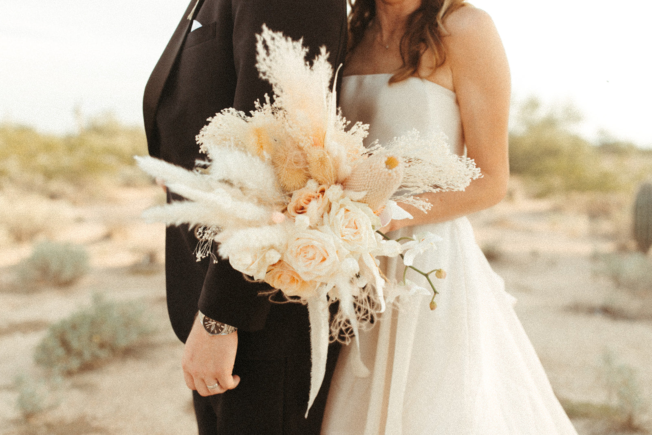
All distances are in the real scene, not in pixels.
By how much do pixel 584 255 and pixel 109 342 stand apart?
746 centimetres

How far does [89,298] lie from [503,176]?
18.2 feet

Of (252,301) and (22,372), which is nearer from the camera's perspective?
(252,301)

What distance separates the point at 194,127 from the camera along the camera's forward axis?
3.65 feet

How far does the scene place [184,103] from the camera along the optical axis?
1.12 meters

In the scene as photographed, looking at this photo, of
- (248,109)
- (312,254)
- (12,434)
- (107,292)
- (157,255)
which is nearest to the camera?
(312,254)

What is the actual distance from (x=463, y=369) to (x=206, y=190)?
853 millimetres

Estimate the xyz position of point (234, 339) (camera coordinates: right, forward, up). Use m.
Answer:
(-0.21, 1.02, -0.29)

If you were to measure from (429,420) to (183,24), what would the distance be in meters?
1.27

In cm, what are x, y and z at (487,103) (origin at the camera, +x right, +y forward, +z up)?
(48, 128, 34)

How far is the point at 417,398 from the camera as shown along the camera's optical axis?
118 cm

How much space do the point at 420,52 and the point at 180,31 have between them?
2.31 feet

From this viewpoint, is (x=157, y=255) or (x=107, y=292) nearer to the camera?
(x=107, y=292)

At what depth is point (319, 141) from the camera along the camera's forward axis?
81cm

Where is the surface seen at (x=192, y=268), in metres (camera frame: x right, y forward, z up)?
(-0.39, 1.28, -0.15)

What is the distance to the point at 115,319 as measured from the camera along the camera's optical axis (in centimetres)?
407

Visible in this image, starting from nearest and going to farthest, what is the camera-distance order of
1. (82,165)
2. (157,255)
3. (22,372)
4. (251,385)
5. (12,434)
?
(251,385) → (12,434) → (22,372) → (157,255) → (82,165)

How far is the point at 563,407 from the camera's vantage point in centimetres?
337

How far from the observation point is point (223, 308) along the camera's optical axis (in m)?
0.95

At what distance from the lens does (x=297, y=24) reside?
92cm

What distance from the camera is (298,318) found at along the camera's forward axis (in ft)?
3.72

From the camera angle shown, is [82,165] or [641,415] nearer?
[641,415]

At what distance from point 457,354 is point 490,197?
1.54 feet
